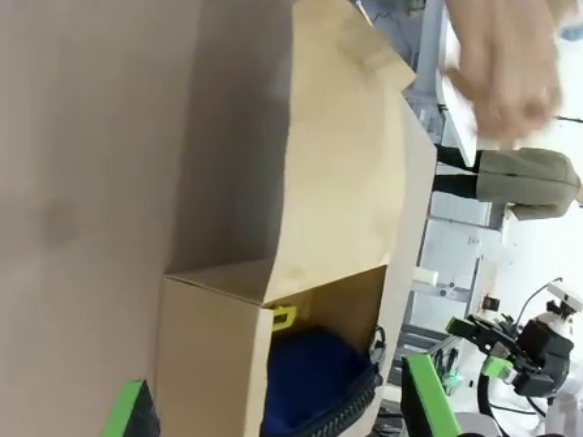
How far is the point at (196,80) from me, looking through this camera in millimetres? Along the camera's viewing axis, the point at (196,80) is 315mm out.
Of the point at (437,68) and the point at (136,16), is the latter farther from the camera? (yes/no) no
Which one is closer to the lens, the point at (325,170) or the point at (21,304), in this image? Looking at the point at (325,170) and the point at (21,304), what sits nearer the lens is the point at (21,304).
